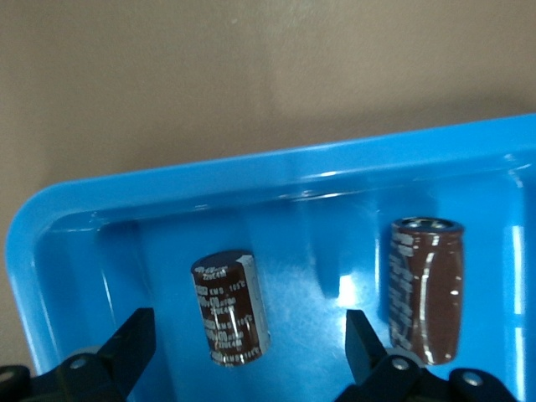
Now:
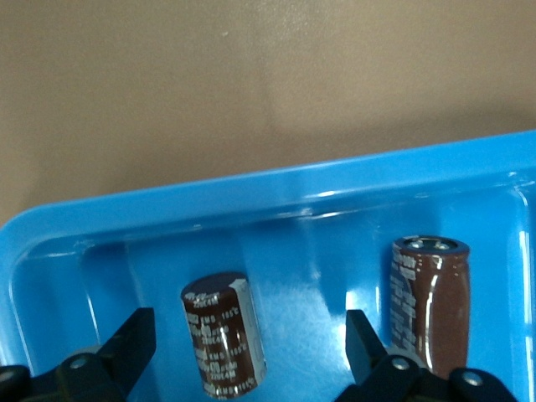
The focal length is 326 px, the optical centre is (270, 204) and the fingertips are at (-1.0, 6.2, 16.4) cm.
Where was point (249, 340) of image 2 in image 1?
[255, 312]
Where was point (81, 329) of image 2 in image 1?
[97, 303]
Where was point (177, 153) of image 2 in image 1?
[187, 136]
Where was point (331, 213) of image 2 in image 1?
[332, 193]
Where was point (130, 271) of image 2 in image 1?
[142, 248]
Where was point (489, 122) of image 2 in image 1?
[488, 108]
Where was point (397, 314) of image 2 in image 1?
[395, 290]
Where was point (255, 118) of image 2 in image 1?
[261, 103]
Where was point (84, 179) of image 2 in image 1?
[97, 160]
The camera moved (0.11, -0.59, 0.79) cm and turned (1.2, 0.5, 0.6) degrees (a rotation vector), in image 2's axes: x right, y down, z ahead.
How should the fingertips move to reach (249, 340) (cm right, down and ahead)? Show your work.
In image 1: (255, 312)
Lens distortion: small
Without the rotation = (255, 312) rotated by (-1.2, -0.5, -0.6) degrees = (253, 320)
Shift in y = 320 − 340 = -20 px
Pixels from centre = 320 − 204 = 116 px
Depth = (focal length × move down − pixels from centre × move ahead) ÷ shift = (326 × (-0.59) − 116 × 0.79) ÷ (-20) = (-192.34 − 91.64) ÷ (-20) = -283.98 ÷ (-20) = 14.2 cm
Right of the camera = (x − centre x) × depth ÷ focal length = (249 − 270) × 14.2 ÷ 326 = -0.9 cm
Down from the camera = (y − centre y) × depth ÷ focal length = (340 − 204) × 14.2 ÷ 326 = 5.9 cm
From the fingertips = (right, down, depth) − fingertips = (-0.9, 5.9, 14.2) − (-1.0, 6.2, 16.4) = (0.1, -0.3, -2.2) cm
Between the fingers? yes
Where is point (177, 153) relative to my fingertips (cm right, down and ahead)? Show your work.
In image 1: (187, 136)
Lens distortion: small
Without the rotation = (187, 136) rotated by (-1.2, -0.5, -0.6) degrees = (184, 144)
Shift in y = 144 − 153 = -9 px, too small to triangulate
Depth ≈ 15.1 cm
Right of the camera = (x − centre x) × depth ÷ focal length = (177 − 270) × 15.1 ÷ 326 = -4.3 cm
Down from the camera = (y − centre y) × depth ÷ focal length = (153 − 204) × 15.1 ÷ 326 = -2.4 cm
From the fingertips = (right, down, depth) − fingertips = (-4.3, -2.4, 15.1) − (-1.0, 6.2, 16.4) = (-3.3, -8.6, -1.3) cm
Between the fingers? no
